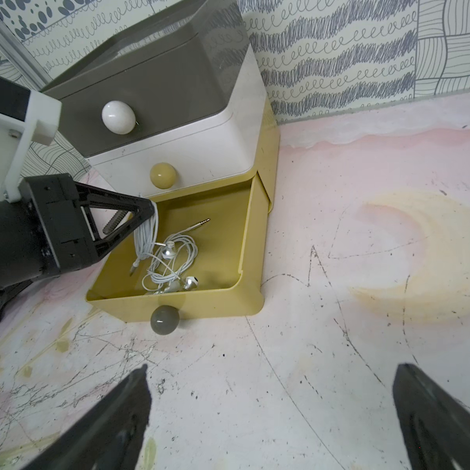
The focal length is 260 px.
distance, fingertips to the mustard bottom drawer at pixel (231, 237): 271 millimeters
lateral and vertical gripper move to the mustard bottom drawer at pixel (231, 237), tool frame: left: 56 millimeters / down: 81 millimeters
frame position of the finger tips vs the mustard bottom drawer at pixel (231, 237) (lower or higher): lower
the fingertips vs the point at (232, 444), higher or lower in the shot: higher
